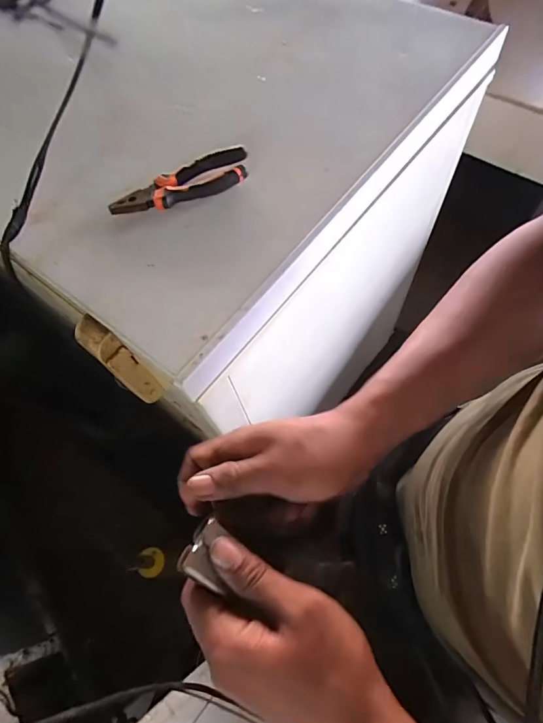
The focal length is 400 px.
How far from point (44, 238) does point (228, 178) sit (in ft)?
0.69

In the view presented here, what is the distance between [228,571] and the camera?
0.24 metres

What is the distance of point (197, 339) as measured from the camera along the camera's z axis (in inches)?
14.79

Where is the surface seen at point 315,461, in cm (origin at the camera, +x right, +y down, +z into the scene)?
(2.8, 6.5, 26.2)

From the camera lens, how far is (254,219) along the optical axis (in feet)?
1.41

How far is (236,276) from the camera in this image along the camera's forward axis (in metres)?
0.41

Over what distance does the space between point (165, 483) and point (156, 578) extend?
262 millimetres

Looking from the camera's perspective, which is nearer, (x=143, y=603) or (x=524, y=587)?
(x=524, y=587)

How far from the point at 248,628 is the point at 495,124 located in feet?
3.81

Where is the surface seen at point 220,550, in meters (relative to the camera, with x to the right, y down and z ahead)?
(-0.031, 0.115, 0.245)

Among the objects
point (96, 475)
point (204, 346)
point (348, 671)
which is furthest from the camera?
point (96, 475)

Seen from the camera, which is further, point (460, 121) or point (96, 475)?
point (96, 475)

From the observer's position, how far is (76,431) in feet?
3.99

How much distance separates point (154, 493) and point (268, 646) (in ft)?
3.58

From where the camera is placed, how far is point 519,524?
9.28 inches

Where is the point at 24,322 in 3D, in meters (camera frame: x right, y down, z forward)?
(-0.729, -0.115, 1.193)

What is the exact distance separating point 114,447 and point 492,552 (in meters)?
1.18

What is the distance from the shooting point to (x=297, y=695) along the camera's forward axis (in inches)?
8.04

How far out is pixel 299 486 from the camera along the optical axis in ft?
0.85

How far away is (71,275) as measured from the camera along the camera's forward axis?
0.41 meters

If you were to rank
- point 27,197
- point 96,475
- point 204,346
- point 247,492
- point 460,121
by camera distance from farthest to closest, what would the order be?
point 96,475 → point 460,121 → point 27,197 → point 204,346 → point 247,492

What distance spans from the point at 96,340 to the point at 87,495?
36.19 inches

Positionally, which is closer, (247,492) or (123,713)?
(247,492)
